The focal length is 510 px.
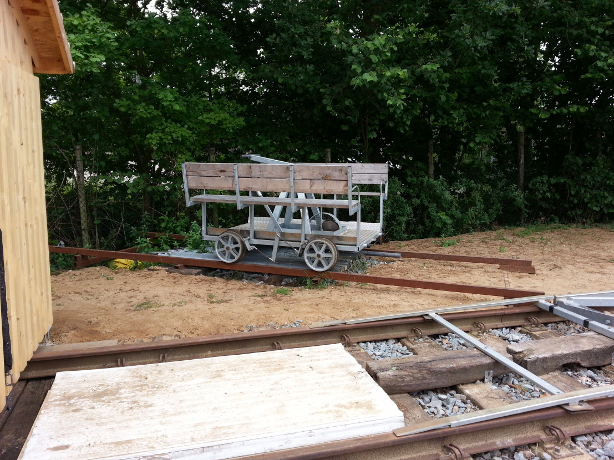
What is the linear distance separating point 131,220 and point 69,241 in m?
1.59

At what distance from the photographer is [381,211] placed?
10016mm

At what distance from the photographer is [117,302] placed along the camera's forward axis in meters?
7.39

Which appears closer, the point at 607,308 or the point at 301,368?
the point at 301,368

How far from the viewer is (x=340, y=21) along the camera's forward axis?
12.9 m

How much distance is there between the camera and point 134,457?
290 centimetres

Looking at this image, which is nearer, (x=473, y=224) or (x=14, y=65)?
(x=14, y=65)

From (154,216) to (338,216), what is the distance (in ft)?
16.3

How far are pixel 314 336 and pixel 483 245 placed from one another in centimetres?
808

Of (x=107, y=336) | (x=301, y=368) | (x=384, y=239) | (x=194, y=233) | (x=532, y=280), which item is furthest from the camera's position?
(x=384, y=239)

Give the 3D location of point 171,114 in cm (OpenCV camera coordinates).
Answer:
(-322, -274, 1195)

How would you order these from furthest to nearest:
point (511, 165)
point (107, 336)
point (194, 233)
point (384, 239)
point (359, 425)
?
point (511, 165) → point (384, 239) → point (194, 233) → point (107, 336) → point (359, 425)

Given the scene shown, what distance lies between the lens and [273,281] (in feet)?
29.7

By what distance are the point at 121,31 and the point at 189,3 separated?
224 cm

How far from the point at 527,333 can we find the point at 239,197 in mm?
5300

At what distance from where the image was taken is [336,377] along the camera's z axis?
155 inches

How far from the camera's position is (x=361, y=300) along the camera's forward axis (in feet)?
24.1

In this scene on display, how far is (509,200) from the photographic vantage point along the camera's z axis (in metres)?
14.8

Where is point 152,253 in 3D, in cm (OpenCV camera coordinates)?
(-320, 49, 1044)

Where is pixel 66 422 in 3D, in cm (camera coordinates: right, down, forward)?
(-156, 126, 329)

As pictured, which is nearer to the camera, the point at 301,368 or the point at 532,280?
the point at 301,368

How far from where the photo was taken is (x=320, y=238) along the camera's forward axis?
8.62m

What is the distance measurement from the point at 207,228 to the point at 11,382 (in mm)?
6117
